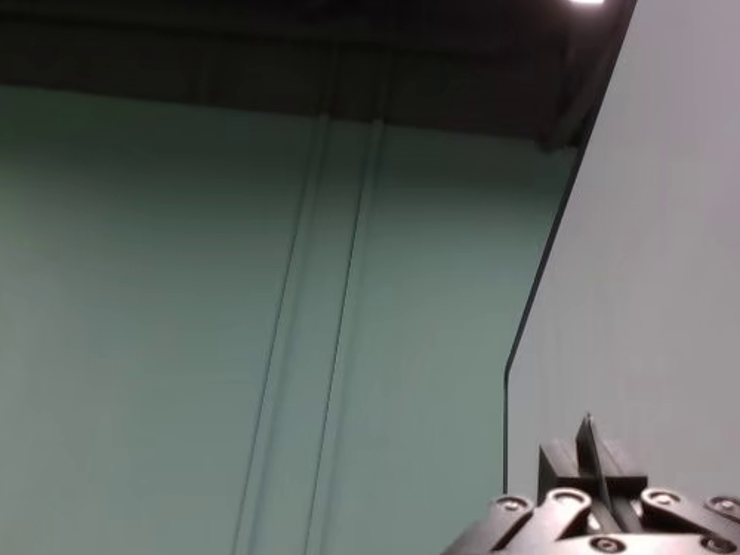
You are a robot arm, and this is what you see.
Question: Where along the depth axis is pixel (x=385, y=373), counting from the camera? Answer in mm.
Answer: 1812 mm

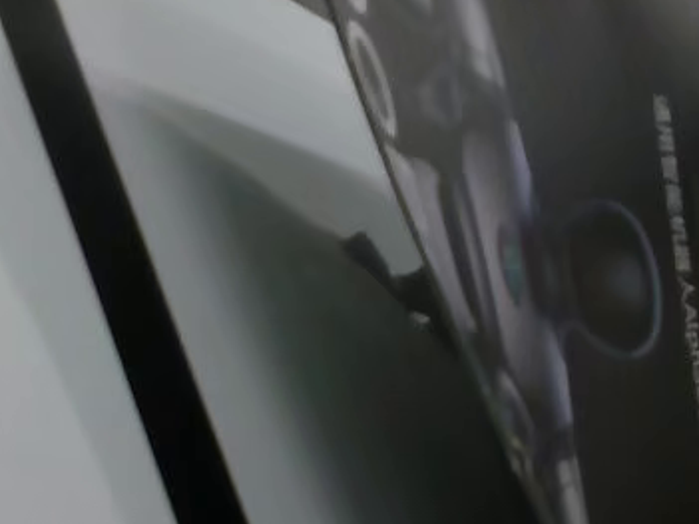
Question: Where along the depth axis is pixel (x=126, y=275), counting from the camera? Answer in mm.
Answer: 172 mm

